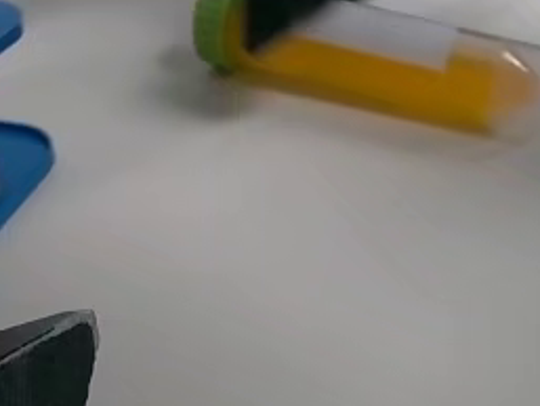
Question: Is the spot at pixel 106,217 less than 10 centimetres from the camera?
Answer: no

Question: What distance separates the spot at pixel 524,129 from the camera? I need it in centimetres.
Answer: about 25.6 centimetres

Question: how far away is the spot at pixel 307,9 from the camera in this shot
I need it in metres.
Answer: about 0.235 metres

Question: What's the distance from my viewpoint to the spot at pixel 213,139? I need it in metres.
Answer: about 0.247 metres

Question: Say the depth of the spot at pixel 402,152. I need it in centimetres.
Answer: about 24.3 centimetres

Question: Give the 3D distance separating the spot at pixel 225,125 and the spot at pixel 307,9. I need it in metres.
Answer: about 0.043 metres

